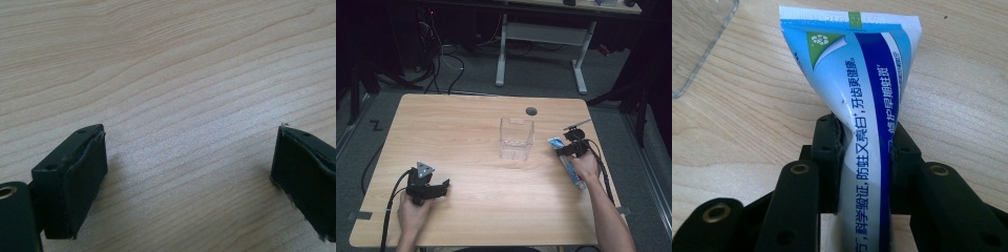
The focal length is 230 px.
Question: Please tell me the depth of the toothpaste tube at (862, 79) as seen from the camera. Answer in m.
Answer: Around 0.08 m.

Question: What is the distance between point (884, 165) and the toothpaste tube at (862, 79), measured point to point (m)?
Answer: The distance is about 0.03 m.

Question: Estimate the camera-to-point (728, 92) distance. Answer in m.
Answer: About 0.14 m from the camera.

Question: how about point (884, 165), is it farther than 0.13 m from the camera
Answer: no

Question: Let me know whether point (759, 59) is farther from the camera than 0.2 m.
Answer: no

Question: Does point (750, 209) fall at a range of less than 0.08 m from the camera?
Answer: yes

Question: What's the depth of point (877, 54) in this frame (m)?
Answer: The camera is 0.08 m from point (877, 54).

